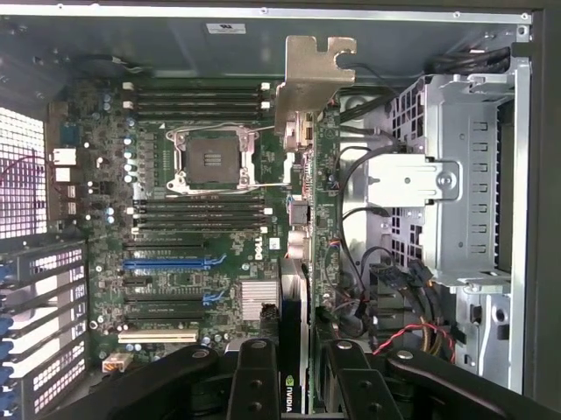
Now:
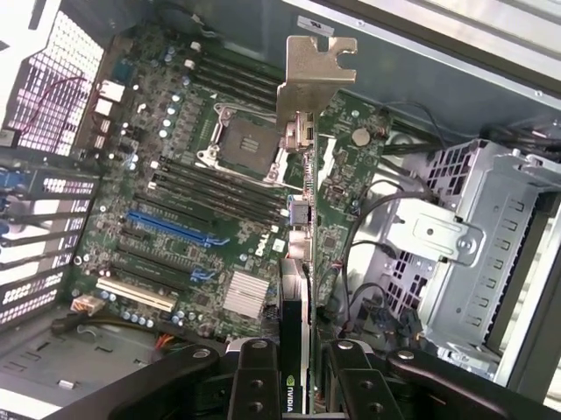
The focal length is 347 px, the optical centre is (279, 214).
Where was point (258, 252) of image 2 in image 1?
[257, 257]
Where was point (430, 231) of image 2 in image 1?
[407, 180]
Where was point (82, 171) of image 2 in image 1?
[66, 241]
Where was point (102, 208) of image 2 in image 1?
[98, 268]
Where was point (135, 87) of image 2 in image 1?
[86, 144]
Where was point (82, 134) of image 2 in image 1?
[53, 207]
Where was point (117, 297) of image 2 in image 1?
[141, 345]
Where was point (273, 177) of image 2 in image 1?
[245, 182]
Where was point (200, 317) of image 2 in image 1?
[225, 336]
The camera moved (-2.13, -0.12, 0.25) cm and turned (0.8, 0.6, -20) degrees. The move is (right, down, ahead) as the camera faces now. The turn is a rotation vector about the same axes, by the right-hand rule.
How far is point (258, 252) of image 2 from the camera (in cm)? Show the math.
Match in image 1: (257, 257)
Lens distortion: small
Without the rotation = (257, 257) rotated by (-0.8, -0.6, 20) degrees = (239, 251)
Shift in x = 239 - 258 = -19 px
Pixels from centre = 239 - 279 = -40 px
Depth = (focal length * move right - pixels from centre * move ahead) / shift = (347 * (-2.13) - (-40) * 0.25) / (-19) = (-739.11 - (-10)) / (-19) = -729.11 / (-19) = 38.4 cm
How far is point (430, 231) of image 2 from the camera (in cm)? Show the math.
Match in image 1: (407, 180)
Lens distortion: small
Without the rotation = (407, 180) rotated by (-0.8, -0.6, 20) degrees = (406, 230)
Shift in x = 406 - 430 = -24 px
Pixels from centre = 406 - 279 = 127 px
Depth = (focal length * move right - pixels from centre * move ahead) / shift = (347 * (-2.13) - 127 * 0.25) / (-24) = (-739.11 - 31.75) / (-24) = -770.86 / (-24) = 32.1 cm
